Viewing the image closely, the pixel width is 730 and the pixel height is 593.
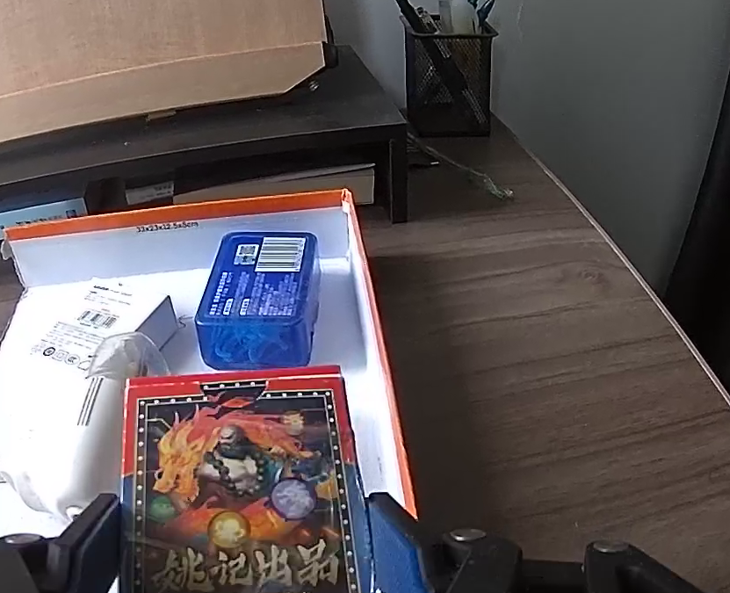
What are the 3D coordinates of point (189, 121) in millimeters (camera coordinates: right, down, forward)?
(-120, -125, 439)

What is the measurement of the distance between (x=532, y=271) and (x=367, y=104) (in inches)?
6.34

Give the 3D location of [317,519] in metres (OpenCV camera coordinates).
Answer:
(-0.009, 0.046, 0.132)

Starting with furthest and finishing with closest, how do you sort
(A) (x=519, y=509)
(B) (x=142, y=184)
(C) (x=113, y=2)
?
(B) (x=142, y=184)
(C) (x=113, y=2)
(A) (x=519, y=509)

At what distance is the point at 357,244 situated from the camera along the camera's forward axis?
1.170ft

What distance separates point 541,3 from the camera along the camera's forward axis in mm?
617

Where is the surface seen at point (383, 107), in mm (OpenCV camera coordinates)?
(16, -132, 448)

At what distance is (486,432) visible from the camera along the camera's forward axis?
318 mm

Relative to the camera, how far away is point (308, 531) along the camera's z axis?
0.425 feet

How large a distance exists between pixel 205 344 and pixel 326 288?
9.3cm

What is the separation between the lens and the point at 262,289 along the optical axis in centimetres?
35.0

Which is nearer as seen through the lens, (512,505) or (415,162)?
(512,505)

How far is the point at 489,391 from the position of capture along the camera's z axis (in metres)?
0.34

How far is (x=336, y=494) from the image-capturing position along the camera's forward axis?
137mm

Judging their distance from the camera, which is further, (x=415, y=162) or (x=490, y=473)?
(x=415, y=162)

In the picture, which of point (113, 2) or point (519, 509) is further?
point (113, 2)

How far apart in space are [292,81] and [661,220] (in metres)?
0.57

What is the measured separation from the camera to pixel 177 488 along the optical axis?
13.2 cm

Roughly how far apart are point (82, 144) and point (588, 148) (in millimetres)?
555

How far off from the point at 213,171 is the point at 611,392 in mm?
294

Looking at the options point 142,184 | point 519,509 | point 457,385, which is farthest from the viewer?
point 142,184

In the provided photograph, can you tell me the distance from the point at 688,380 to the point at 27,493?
350 millimetres

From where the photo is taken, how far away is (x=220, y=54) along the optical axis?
0.44 m
